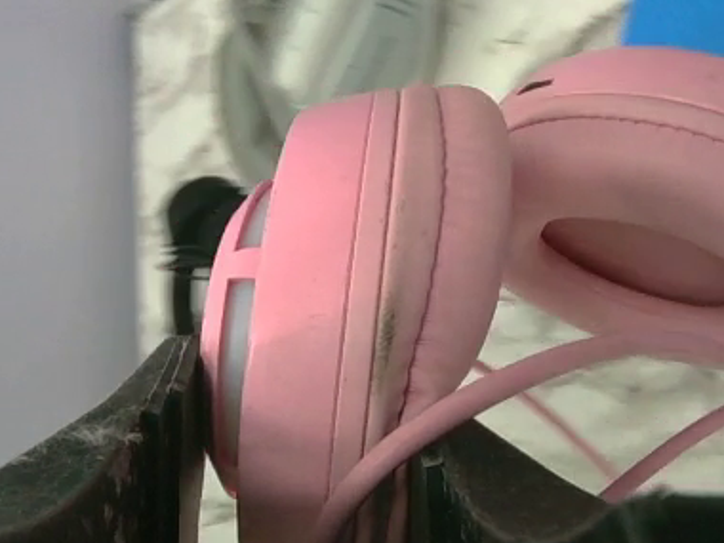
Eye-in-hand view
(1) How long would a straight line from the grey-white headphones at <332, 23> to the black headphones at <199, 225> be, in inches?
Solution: Straight line: 7.9in.
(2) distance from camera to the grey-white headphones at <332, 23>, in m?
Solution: Approximately 0.391m.
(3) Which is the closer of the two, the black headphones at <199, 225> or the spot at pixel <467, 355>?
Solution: The closer one is the spot at pixel <467, 355>.
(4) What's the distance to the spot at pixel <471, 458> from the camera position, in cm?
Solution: Maybe 9.0cm.
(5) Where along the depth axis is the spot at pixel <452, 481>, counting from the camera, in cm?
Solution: Approximately 8.3cm.
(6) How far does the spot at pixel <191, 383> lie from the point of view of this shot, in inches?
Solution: I'd estimate 4.7in.
